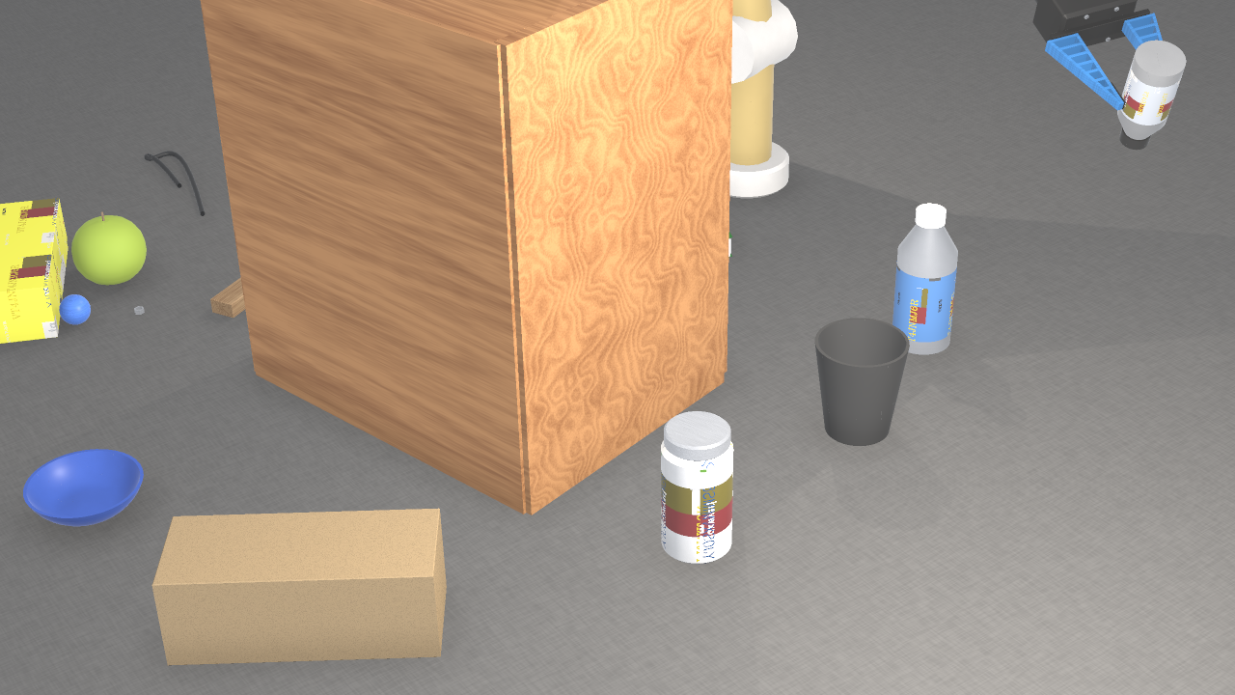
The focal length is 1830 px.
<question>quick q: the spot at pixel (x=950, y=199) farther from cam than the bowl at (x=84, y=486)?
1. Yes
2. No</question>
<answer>1</answer>
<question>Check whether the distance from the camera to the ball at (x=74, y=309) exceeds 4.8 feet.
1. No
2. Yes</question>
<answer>2</answer>
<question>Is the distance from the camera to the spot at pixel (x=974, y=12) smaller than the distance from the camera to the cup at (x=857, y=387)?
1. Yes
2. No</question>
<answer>2</answer>
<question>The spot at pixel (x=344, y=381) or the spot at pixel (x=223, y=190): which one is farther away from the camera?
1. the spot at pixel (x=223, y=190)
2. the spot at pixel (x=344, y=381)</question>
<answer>1</answer>
